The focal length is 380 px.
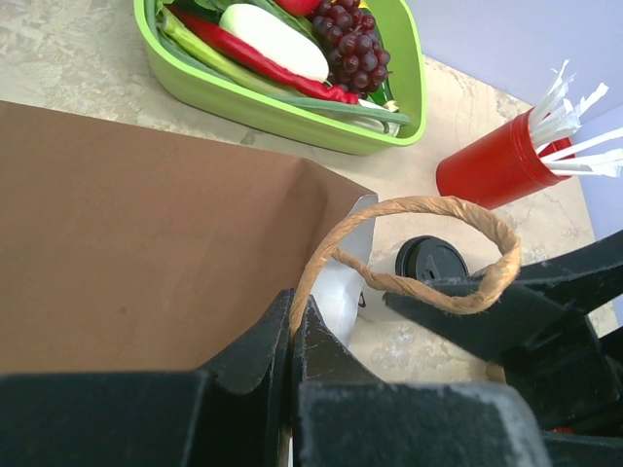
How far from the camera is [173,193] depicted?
231 millimetres

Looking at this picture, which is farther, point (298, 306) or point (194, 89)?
point (194, 89)

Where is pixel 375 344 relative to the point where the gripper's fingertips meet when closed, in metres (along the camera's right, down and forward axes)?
(0.077, 0.105, 0.305)

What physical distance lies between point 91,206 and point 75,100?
0.222 m

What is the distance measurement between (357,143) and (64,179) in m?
0.326

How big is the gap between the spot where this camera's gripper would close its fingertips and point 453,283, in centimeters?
7.8

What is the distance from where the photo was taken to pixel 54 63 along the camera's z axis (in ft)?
1.205

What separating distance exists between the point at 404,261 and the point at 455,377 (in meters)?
0.233

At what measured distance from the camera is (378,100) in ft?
1.737

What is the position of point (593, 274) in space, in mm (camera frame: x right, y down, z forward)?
(116, 16, 158)

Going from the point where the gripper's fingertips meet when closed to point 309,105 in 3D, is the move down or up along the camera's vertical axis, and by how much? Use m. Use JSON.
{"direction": "up", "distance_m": 0.161}

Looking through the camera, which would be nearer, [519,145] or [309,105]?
[309,105]

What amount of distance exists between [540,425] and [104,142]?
273mm

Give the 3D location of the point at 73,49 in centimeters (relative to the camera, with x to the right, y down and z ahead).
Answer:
(-24.7, -19.0, 38.0)

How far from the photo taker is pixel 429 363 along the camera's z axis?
19.09 inches

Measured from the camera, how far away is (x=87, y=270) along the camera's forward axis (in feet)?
0.660

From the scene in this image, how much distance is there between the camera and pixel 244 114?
1.370 feet

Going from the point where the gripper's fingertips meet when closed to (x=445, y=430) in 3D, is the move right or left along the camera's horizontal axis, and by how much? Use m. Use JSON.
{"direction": "right", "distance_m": 0.018}

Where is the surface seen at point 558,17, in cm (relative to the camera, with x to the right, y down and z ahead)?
(39.8, -36.4, 62.1)

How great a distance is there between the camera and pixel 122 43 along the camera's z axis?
407mm

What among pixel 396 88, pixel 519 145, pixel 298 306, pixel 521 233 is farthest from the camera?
pixel 521 233

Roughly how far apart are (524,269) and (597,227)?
33.09 inches

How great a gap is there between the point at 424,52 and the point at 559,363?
0.646 metres

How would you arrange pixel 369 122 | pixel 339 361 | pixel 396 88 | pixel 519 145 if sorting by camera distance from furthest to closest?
pixel 396 88 → pixel 519 145 → pixel 369 122 → pixel 339 361

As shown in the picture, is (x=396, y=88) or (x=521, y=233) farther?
(x=521, y=233)

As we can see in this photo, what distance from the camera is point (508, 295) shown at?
0.563 ft

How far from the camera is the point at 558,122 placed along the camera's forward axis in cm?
42.3
